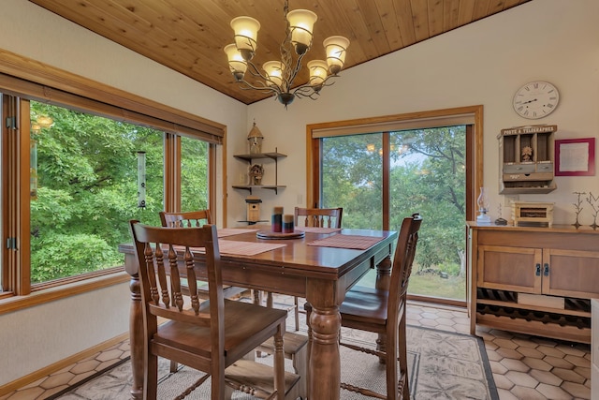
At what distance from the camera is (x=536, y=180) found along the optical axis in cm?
242

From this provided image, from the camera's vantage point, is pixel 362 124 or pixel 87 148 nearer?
pixel 87 148

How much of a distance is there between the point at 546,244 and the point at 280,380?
2.13 metres

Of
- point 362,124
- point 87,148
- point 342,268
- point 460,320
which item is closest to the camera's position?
point 342,268

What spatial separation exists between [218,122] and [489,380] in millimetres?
3185

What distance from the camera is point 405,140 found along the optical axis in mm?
3219

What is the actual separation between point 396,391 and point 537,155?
2.20 meters

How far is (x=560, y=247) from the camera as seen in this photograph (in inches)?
86.9

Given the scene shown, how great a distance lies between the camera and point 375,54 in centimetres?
313

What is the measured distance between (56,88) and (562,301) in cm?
377

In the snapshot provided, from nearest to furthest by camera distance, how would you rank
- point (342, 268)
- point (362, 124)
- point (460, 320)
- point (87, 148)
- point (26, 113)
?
point (342, 268), point (26, 113), point (87, 148), point (460, 320), point (362, 124)

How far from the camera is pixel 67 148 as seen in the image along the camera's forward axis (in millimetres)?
2133

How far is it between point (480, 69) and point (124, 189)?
3312 mm

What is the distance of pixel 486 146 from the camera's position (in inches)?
109

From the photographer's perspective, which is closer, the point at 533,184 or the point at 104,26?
the point at 104,26

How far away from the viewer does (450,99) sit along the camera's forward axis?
290cm

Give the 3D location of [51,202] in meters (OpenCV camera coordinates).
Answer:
(-1.65, 0.02, 2.04)

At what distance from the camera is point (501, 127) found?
272 centimetres

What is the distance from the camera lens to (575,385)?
178cm

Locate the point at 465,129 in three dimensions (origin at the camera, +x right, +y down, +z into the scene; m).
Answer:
(1.62, -0.68, 2.97)

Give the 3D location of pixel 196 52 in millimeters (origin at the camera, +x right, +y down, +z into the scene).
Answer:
(-892, -1267, 2627)

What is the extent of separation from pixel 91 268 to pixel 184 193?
1044 mm

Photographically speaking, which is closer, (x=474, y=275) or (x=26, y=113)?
(x=26, y=113)
